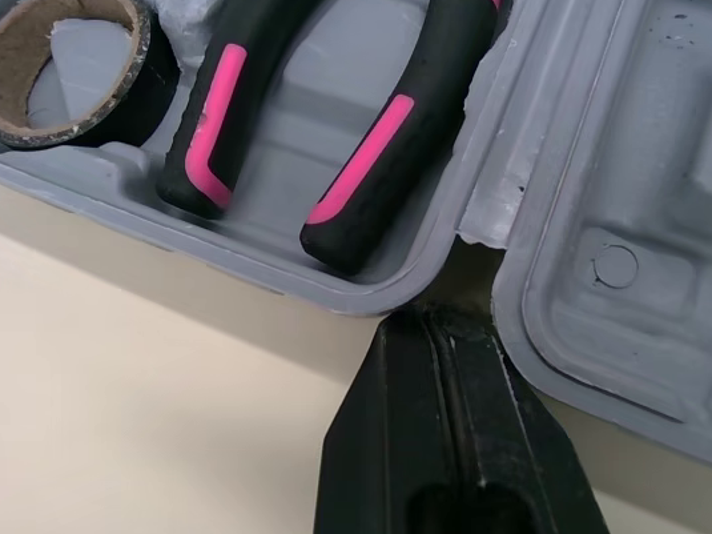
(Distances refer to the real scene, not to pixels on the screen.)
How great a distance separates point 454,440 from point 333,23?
0.09m

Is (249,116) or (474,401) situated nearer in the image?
(474,401)

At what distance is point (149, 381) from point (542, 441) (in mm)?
78

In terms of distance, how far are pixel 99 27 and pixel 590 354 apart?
121mm

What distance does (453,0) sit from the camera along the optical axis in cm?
9.8

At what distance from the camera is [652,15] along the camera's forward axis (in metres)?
0.09

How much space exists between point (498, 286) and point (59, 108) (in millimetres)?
101

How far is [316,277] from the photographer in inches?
3.42

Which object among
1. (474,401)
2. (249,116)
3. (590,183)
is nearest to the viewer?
(474,401)

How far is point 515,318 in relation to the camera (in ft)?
0.25

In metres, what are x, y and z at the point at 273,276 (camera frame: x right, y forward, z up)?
(-0.014, 0.088, -0.002)

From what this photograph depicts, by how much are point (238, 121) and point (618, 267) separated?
0.08 meters

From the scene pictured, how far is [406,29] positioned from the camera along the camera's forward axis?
107 millimetres

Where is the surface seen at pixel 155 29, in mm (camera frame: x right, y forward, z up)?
(-42, 112, 50)

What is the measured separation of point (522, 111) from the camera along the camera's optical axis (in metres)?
0.09

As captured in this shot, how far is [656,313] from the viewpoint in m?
0.08

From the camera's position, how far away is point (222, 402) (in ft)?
0.34

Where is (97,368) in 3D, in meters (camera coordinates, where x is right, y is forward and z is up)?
(-0.053, 0.109, -0.021)

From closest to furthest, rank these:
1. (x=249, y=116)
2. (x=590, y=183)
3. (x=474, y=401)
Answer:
(x=474, y=401), (x=590, y=183), (x=249, y=116)

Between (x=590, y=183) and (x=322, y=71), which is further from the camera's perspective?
(x=322, y=71)

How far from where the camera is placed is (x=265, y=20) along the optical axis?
10.7 centimetres
